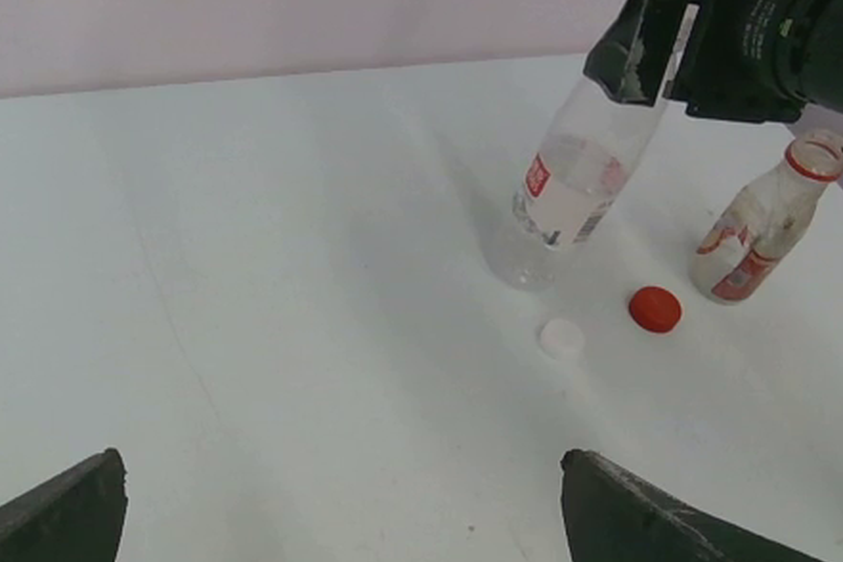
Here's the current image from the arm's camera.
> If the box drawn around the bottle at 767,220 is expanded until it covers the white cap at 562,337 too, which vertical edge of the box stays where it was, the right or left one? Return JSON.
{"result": "right"}
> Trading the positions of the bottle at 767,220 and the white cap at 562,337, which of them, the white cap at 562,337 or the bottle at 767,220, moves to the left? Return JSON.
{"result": "the bottle"}
